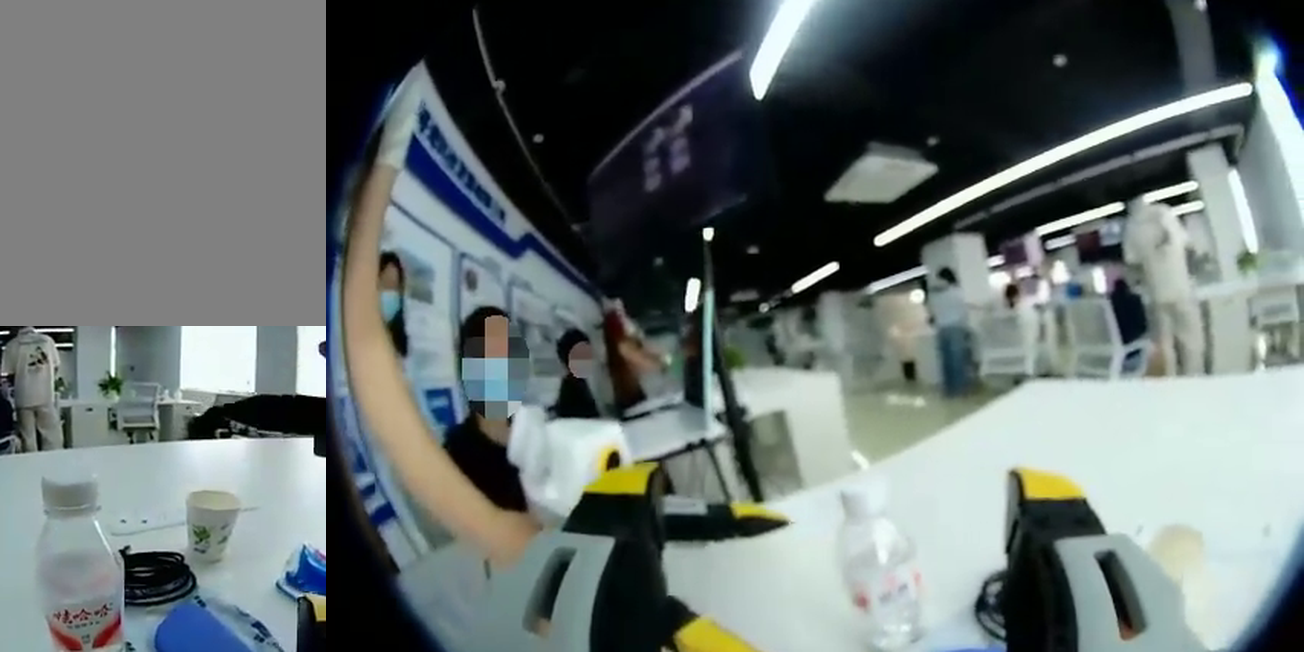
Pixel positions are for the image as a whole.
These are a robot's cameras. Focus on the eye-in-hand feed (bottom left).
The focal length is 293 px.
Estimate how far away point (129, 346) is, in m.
5.97
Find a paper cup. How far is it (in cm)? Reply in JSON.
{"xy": [213, 522], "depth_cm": 34.9}
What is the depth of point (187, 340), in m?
4.17
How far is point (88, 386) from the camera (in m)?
5.44
